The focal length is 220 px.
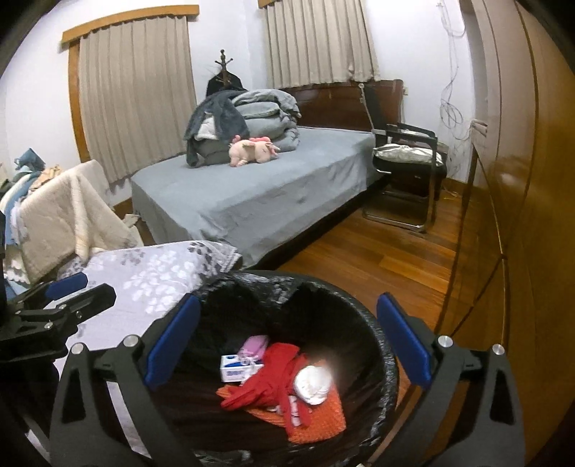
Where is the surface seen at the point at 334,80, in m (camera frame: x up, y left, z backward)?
(1.686, -0.493, -1.928)

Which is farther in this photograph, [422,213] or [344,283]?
[422,213]

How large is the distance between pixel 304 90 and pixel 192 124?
5.259ft

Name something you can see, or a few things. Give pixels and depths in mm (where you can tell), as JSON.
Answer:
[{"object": "pink plush toy", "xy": [251, 149], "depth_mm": 1228}, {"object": "red cloth", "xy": [269, 376], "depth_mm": 290}, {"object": "wooden floor", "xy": [377, 252], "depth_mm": 1184}, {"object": "black-lined bin", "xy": [381, 363], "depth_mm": 223}, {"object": "wooden wardrobe", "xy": [521, 215]}, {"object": "orange woven mat", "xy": [323, 423], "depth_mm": 227}]

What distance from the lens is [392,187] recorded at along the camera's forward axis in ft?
6.041

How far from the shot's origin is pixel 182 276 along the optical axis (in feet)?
1.358

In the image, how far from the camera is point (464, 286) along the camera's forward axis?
51.3cm

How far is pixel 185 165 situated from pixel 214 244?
54.64 inches

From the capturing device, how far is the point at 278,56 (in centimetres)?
216.3

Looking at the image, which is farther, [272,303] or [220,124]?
[220,124]

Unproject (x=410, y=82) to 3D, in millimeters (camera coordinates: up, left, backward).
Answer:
(1463, -1169, -1482)

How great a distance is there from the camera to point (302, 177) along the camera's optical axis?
3.527 feet

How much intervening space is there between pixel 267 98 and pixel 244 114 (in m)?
0.189

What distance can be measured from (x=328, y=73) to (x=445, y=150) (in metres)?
1.481

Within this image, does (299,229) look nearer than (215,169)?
Yes

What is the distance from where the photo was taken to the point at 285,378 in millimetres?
290

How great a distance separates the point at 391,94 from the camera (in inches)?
64.31

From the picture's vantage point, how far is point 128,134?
1834 mm
